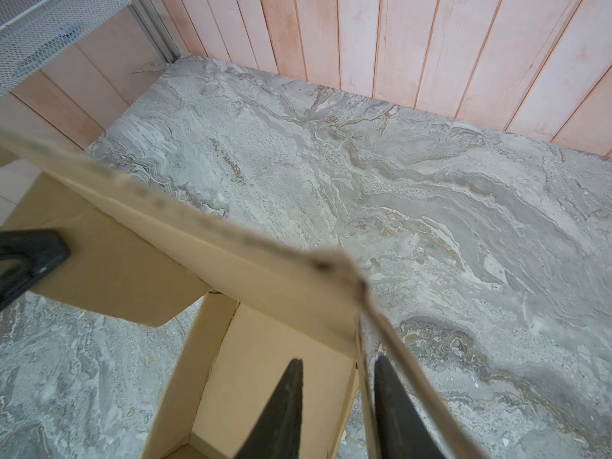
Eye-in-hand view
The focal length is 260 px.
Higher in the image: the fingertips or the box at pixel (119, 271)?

the box at pixel (119, 271)

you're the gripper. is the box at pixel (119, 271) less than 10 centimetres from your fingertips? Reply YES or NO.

NO

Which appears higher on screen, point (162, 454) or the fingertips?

the fingertips

